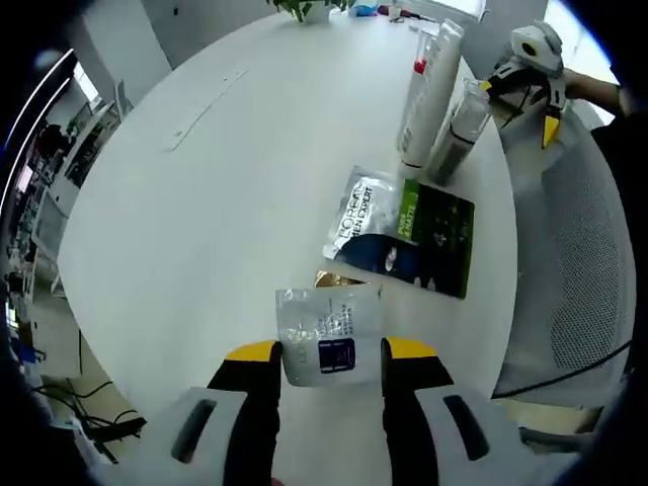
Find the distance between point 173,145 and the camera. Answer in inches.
11.9
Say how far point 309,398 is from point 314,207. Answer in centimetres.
20.0
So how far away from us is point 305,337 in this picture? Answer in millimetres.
117
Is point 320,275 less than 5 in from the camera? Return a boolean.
false
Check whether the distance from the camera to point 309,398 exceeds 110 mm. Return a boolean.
true
